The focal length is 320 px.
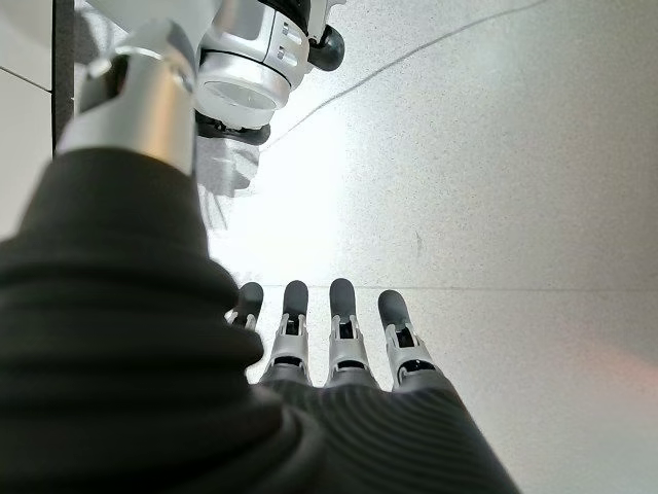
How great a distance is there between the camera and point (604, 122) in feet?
2.270

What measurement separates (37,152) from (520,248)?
86.1 centimetres

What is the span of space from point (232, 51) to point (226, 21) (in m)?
0.019

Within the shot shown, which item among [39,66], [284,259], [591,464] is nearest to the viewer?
[39,66]

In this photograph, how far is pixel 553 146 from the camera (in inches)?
26.58

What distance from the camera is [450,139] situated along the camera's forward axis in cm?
63.1

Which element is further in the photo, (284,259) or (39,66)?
(284,259)

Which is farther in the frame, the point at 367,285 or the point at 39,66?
the point at 367,285

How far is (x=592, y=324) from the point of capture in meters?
0.761

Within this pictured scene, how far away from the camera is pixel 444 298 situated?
680mm

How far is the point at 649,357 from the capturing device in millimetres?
811

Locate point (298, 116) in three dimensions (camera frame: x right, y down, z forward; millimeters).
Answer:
(-15, -197, 570)

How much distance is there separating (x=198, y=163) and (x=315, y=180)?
0.203 meters

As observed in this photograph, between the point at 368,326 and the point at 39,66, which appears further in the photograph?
the point at 368,326

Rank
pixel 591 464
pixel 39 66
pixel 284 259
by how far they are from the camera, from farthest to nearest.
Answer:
1. pixel 591 464
2. pixel 284 259
3. pixel 39 66

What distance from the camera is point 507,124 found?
64.9 cm

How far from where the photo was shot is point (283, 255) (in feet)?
1.958

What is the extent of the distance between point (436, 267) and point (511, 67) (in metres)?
0.409

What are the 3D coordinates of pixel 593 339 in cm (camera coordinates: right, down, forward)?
(66.2, 25.6, 76.7)

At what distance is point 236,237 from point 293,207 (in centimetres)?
11.5

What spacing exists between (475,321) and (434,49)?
1.804ft

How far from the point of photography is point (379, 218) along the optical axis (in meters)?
0.626

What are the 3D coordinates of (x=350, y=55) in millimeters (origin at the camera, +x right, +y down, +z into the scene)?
(75, -305, 575)
